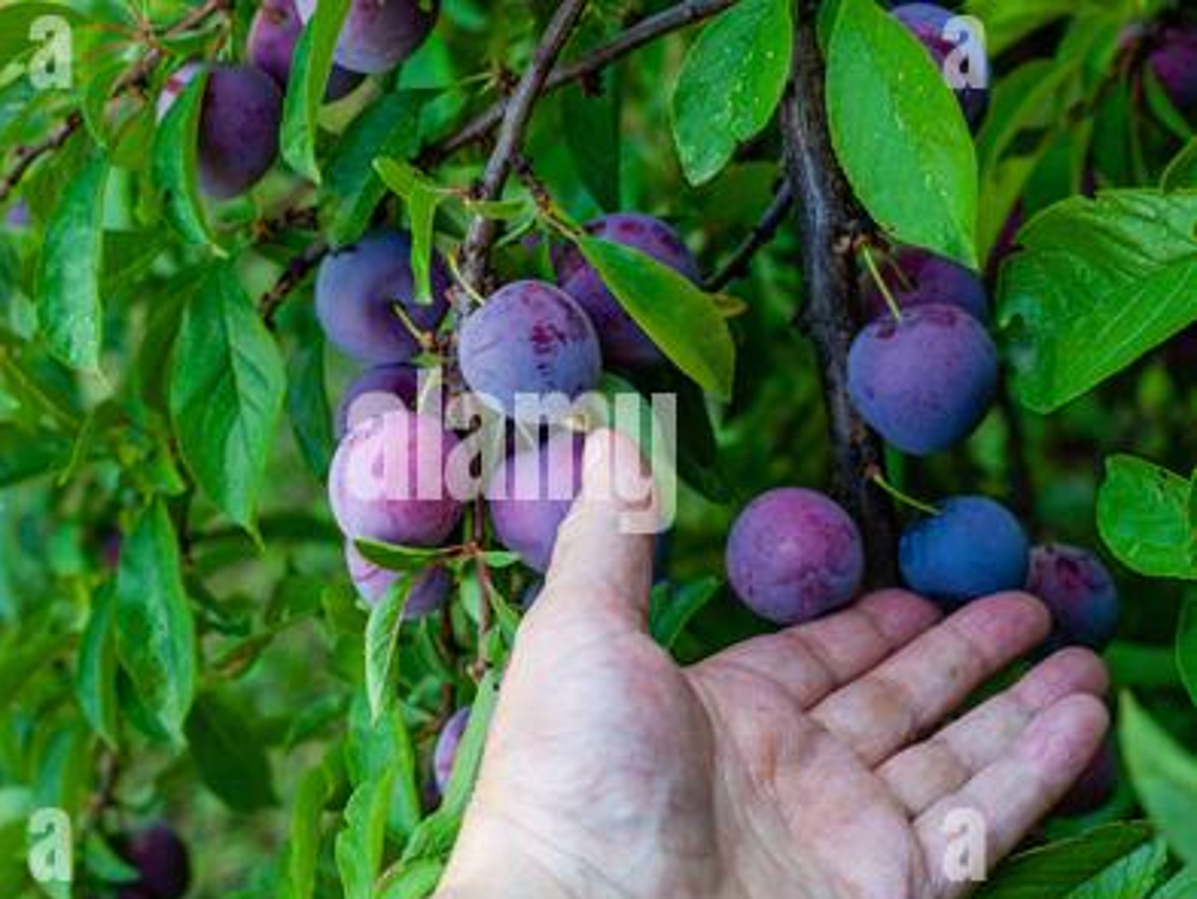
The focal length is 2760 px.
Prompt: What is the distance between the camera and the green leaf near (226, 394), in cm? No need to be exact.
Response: approx. 73 cm

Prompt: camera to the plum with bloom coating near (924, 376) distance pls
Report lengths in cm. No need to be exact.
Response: approx. 71 cm

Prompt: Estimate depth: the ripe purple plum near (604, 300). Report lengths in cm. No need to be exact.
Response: approx. 70 cm

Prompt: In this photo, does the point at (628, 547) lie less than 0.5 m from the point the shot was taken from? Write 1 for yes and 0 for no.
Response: 0

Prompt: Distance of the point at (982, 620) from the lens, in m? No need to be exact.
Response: approx. 0.74 m

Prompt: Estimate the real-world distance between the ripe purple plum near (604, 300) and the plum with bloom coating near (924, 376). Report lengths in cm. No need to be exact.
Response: approx. 8 cm

